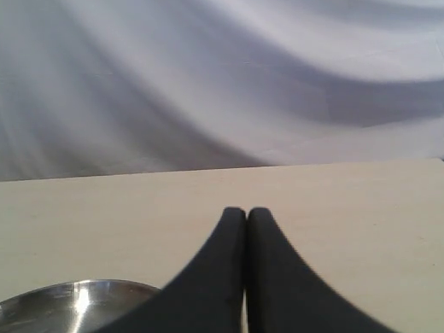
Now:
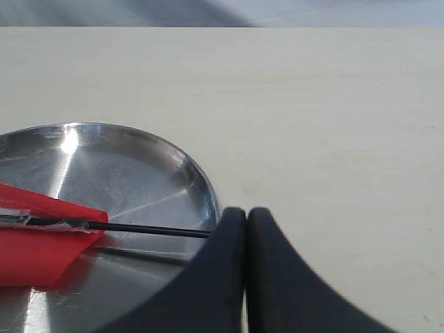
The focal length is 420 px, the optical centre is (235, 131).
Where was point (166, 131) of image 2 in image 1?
hidden
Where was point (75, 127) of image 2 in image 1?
[85, 285]
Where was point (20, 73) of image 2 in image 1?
[33, 227]
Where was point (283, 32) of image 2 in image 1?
[281, 171]
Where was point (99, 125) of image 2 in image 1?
[108, 282]
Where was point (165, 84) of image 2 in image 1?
[171, 231]
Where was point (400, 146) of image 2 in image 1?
[405, 287]
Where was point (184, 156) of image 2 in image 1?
hidden
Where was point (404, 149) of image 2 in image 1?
[409, 291]
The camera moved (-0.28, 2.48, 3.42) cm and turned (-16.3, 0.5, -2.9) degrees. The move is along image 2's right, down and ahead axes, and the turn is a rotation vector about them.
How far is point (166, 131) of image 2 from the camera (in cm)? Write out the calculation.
In image 1: hidden, so can't triangulate
Depth ~ 43.9 cm
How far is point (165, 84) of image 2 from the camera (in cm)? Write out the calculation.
In image 1: (171, 231)
Lens distortion: small
With the camera's turn undone = (171, 231) rotated by (16.3, -0.5, 2.9) degrees = (167, 106)
Shift in y = 106 - 84 = 22 px
Pixels from centre = 106 - 131 = -25 px
Depth = (focal length * move down - pixels from centre * move ahead) / shift = (420 * 2.48 - (-25) * 3.42) / 22 = (1041.6 - (-85.5)) / 22 = 1127.1 / 22 = 51.2 cm
